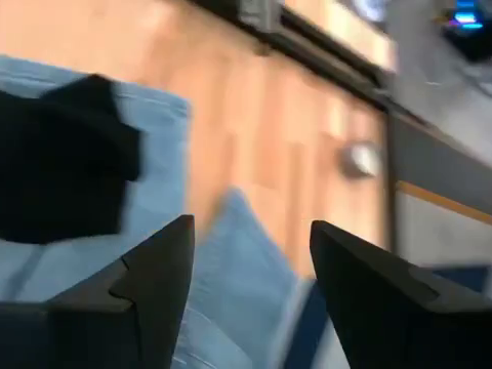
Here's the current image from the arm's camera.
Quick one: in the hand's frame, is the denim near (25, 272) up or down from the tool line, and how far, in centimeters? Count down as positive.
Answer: 10.4
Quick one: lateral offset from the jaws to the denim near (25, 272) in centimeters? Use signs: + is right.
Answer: -16.6
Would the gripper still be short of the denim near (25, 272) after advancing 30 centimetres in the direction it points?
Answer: No
